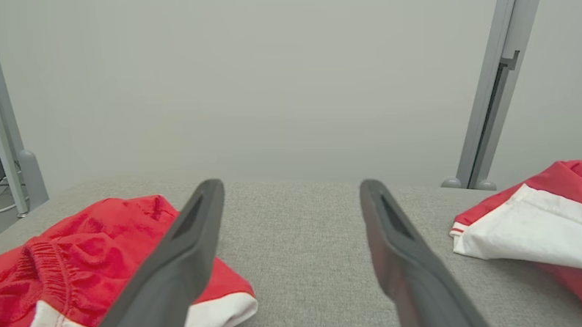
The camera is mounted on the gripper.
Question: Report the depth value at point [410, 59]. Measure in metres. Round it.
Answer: About 0.65 metres

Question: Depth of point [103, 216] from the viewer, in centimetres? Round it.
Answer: About 29 centimetres

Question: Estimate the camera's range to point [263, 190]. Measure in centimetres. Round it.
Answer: About 44 centimetres

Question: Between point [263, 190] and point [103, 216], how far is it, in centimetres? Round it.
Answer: About 19 centimetres

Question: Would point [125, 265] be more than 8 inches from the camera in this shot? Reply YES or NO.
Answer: YES

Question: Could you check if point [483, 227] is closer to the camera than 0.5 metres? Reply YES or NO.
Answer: YES

